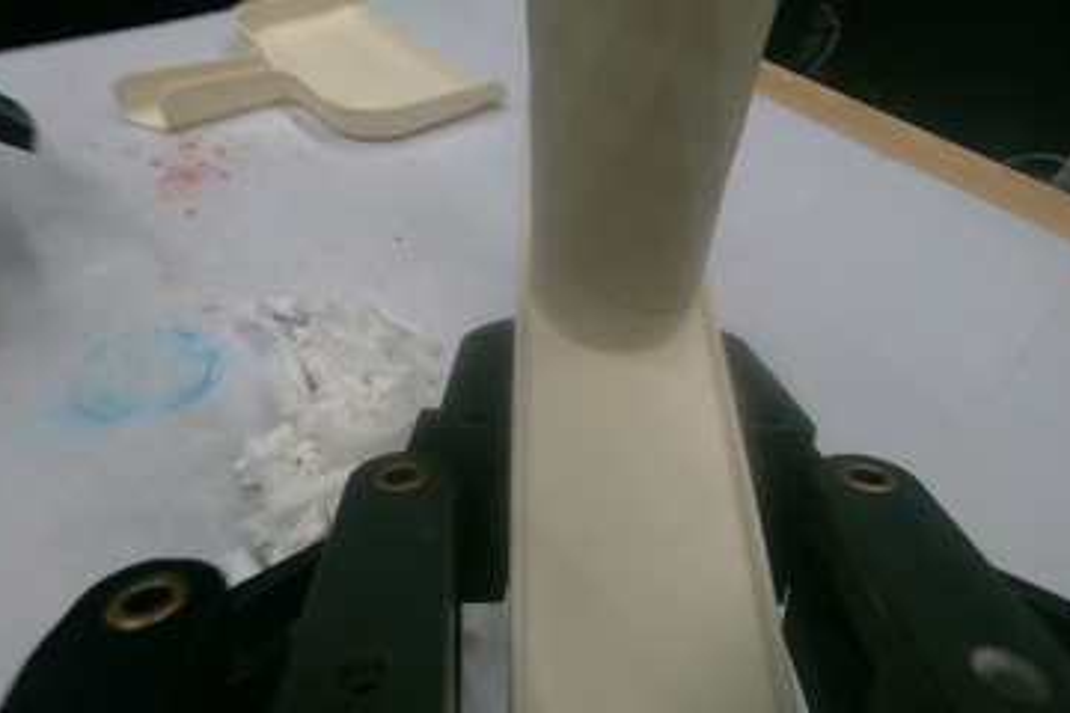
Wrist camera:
How long is the handle located at (173, 96), measured along its longest visible side?
=> 3.5 inches
Which is further into the scene, the handle located at (173, 96) or the pale blue stain?
=> The handle
